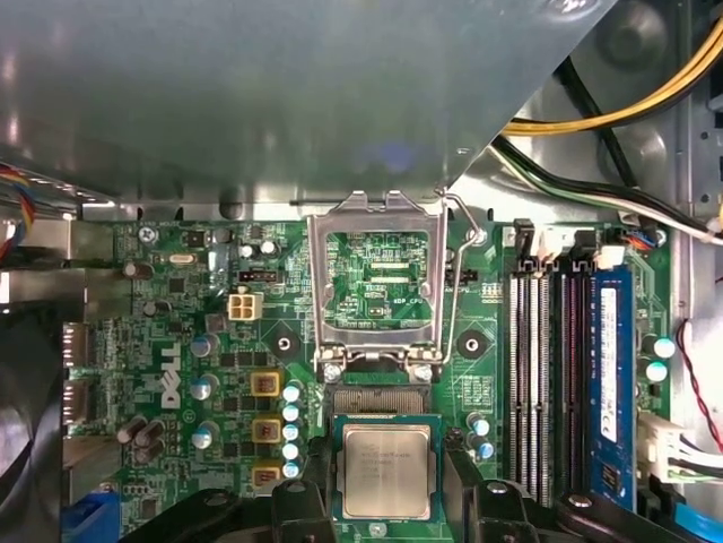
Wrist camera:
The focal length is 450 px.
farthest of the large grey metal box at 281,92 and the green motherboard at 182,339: green motherboard
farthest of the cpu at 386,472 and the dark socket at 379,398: dark socket
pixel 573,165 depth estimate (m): 0.190
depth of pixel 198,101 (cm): 8.2
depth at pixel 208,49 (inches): 2.5
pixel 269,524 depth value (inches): 3.8
